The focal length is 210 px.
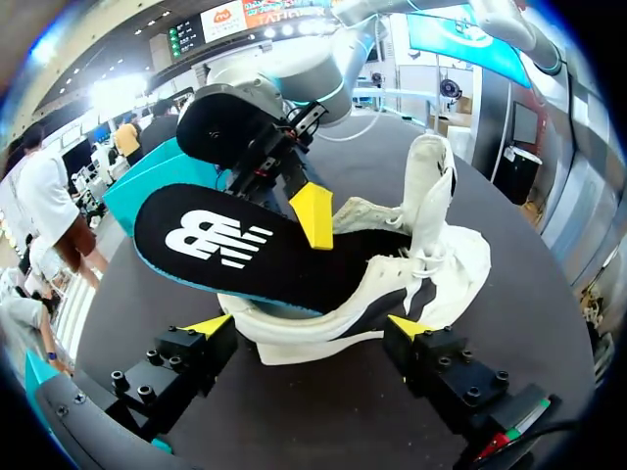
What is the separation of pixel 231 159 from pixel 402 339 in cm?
18.2

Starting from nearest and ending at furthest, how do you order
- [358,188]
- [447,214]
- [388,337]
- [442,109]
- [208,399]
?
[388,337] < [208,399] < [447,214] < [358,188] < [442,109]

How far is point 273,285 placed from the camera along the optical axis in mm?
109

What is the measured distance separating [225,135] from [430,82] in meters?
4.23

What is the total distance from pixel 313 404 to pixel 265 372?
59 mm

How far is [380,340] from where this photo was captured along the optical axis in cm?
18.3

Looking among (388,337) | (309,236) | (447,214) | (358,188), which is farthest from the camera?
(358,188)

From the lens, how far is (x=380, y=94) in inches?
66.74

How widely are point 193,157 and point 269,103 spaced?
0.10 m

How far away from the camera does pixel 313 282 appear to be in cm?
12.6

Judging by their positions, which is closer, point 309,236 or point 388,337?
point 388,337

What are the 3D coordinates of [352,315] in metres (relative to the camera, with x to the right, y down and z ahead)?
(0.026, 0.049, 0.125)

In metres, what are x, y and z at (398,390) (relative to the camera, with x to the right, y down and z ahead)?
(0.080, 0.139, 0.142)

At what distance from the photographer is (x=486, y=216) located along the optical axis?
0.912 ft

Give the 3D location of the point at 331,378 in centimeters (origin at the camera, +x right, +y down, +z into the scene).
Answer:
(1.9, 13.0, 16.3)

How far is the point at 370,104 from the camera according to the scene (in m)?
4.22

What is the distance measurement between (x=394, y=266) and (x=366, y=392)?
4.90 inches

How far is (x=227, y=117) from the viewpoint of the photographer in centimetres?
13.0

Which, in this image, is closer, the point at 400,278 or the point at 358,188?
the point at 400,278

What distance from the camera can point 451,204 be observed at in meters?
0.31

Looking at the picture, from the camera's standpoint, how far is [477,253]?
162 mm

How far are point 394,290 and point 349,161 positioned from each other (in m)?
0.41

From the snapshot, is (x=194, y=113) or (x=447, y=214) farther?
(x=447, y=214)
